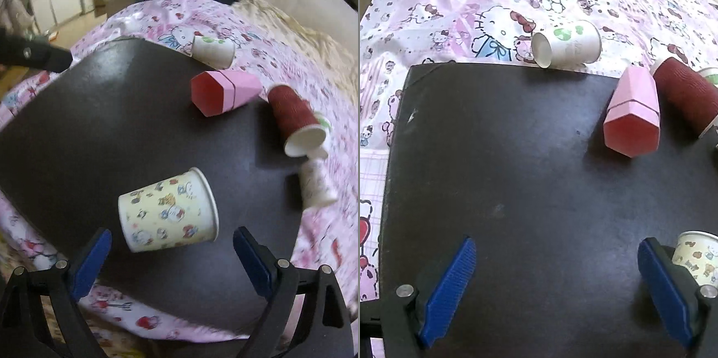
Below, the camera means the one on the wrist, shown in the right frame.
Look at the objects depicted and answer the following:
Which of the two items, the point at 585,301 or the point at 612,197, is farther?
the point at 612,197

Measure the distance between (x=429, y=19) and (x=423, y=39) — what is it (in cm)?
6.7

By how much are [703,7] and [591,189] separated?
0.95 meters

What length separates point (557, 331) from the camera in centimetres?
19.8

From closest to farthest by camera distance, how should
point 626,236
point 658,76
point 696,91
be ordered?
point 626,236 < point 696,91 < point 658,76

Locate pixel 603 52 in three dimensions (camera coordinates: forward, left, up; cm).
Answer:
(37.9, -10.7, 21.4)

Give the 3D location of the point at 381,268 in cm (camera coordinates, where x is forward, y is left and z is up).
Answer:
(18.3, 14.0, -7.9)

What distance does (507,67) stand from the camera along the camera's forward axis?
31.4 centimetres

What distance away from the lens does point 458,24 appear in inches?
12.22

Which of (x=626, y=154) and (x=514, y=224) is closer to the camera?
(x=514, y=224)

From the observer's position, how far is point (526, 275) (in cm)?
21.6

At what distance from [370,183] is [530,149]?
0.17 m

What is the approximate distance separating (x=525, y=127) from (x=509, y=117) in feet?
0.07

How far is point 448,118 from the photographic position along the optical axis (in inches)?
10.35

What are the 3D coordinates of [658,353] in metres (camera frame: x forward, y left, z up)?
(0.199, -0.123, -0.188)

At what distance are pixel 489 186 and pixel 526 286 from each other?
0.330 ft

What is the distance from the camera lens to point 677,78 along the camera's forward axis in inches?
12.39

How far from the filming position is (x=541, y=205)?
24.7 centimetres

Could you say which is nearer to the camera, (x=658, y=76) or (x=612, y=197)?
(x=612, y=197)

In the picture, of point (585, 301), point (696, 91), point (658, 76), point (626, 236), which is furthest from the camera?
point (658, 76)

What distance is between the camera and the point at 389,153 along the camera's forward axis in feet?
0.76

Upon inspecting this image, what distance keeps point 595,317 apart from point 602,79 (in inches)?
12.43

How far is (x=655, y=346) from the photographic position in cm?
20.3
